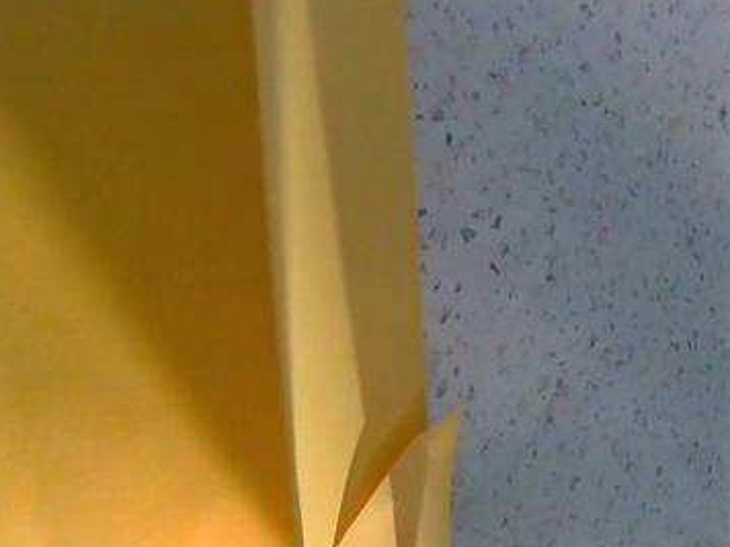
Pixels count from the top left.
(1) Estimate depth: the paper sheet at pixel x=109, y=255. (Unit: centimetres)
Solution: I'd say 12.1 centimetres.
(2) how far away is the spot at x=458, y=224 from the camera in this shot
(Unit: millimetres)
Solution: I'd say 176 millimetres.
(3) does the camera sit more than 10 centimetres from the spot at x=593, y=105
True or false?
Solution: true
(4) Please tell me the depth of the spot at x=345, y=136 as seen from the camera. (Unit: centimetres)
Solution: 15.1 centimetres or so.
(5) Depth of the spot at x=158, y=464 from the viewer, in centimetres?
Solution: I'd say 13.0 centimetres.
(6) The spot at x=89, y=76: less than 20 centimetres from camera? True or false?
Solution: true
